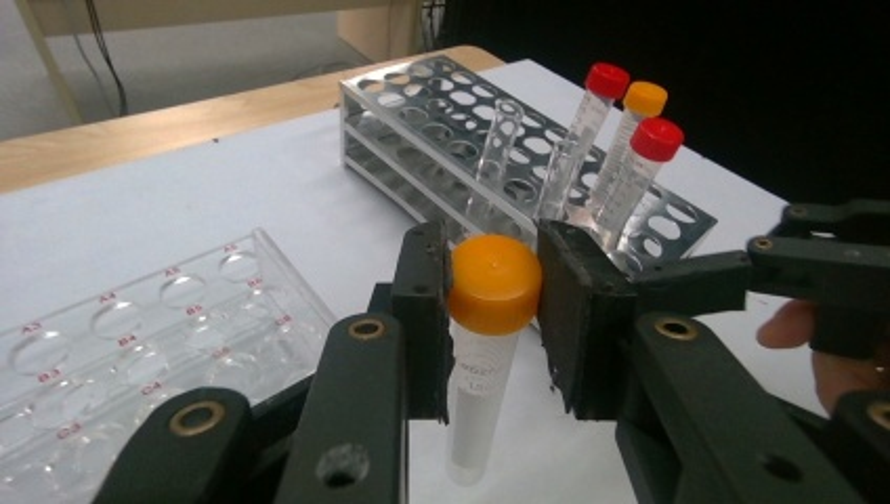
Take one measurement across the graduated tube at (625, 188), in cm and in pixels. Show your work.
Physical size ≈ 6.5 cm
Opposite edges: (598, 231), (668, 121)
Size in the image = √((668 - 598)² + (231 - 121)²) = 130 px
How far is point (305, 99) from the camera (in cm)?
47.5
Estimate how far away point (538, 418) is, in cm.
24.4
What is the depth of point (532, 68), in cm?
56.7
